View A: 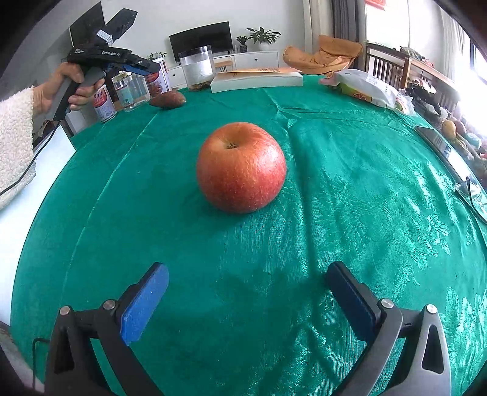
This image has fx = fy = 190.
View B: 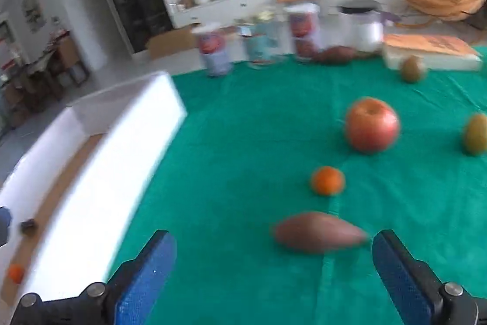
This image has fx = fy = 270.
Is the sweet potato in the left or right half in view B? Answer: right
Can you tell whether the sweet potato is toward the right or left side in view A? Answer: left
